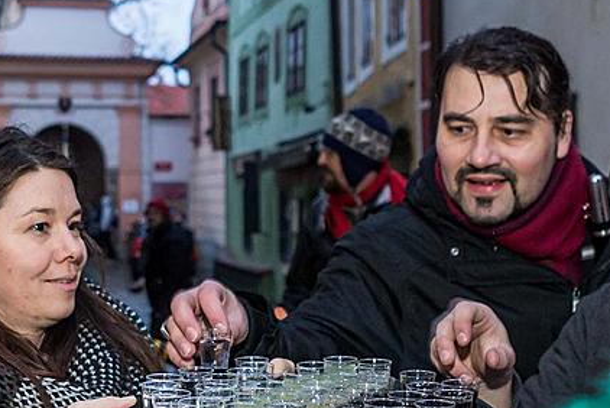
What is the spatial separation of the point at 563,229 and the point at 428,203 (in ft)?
1.06

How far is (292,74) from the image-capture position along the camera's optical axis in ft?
70.3

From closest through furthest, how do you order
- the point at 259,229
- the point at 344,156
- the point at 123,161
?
the point at 344,156 → the point at 259,229 → the point at 123,161

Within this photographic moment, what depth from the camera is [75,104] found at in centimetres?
3405

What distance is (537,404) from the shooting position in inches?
87.9

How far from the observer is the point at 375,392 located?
2.22m

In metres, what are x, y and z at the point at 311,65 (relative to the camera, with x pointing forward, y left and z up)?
(19.71, -0.11, 2.38)

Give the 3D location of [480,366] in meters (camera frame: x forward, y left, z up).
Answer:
(2.24, -0.34, -0.31)

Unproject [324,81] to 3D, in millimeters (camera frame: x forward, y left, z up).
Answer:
(18611, -314, 1984)

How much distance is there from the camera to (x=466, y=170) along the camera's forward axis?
2670mm

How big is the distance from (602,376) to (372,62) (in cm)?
1297

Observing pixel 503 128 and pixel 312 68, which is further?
pixel 312 68

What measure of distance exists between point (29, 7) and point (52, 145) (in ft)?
113

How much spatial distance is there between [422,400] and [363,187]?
143 inches

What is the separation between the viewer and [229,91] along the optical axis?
30.1m

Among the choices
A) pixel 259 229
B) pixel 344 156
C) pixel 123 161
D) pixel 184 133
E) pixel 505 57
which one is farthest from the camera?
pixel 184 133

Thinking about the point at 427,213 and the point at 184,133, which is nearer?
the point at 427,213

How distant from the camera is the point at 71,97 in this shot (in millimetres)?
33977

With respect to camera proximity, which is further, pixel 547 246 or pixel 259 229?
pixel 259 229

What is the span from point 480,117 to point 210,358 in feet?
2.67

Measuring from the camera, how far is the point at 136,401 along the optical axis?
1932 mm

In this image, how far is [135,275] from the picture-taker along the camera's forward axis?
77.1 feet

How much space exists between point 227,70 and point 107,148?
18.5ft
